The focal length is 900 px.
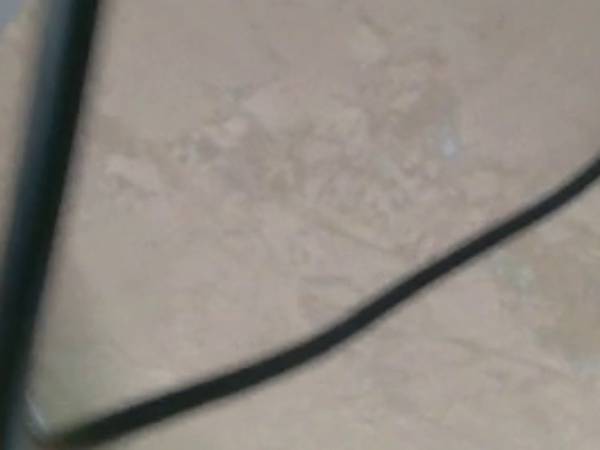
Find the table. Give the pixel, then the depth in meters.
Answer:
(539, 19), 0.358 meters

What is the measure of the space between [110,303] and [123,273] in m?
0.015

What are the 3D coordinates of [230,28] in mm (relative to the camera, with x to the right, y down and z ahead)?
(-36, -102, 459)

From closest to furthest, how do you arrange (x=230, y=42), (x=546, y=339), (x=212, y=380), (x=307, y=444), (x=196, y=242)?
1. (x=546, y=339)
2. (x=307, y=444)
3. (x=212, y=380)
4. (x=196, y=242)
5. (x=230, y=42)

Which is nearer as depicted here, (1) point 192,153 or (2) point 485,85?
(2) point 485,85

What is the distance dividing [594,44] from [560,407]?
138 millimetres

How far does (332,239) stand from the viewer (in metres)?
0.375

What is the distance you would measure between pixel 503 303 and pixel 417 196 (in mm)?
59

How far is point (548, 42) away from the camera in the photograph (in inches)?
13.83

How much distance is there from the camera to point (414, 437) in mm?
325

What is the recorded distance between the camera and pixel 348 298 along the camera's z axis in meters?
0.360

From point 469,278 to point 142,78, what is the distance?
23.2 centimetres

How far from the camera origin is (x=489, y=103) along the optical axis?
357 millimetres

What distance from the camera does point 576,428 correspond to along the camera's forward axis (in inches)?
11.68

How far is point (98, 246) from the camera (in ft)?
1.482

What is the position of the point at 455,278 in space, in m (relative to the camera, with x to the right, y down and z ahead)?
(0.058, 0.019, 0.338)

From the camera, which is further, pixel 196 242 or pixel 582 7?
pixel 196 242

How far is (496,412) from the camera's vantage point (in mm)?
312
